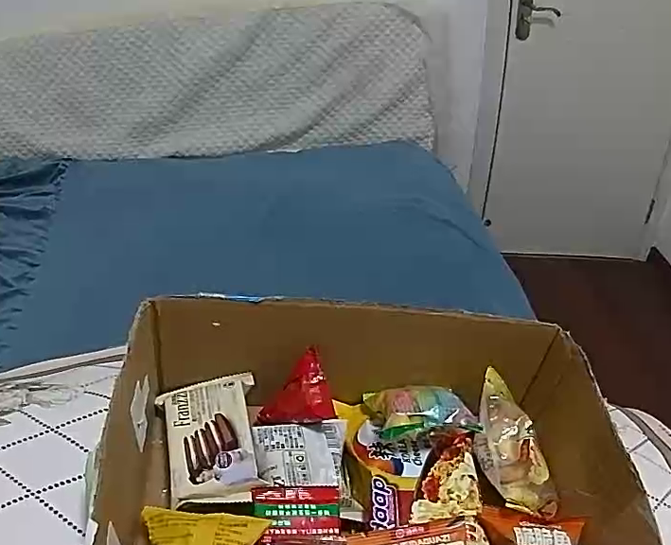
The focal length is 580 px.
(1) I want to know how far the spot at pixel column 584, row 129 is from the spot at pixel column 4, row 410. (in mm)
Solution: 1981
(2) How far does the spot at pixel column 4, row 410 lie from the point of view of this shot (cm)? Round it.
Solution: 41
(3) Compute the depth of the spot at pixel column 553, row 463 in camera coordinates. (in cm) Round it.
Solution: 41
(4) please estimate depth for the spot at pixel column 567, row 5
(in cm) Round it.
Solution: 161
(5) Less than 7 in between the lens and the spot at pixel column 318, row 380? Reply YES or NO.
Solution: NO
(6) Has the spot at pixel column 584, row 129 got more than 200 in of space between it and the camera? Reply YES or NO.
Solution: NO
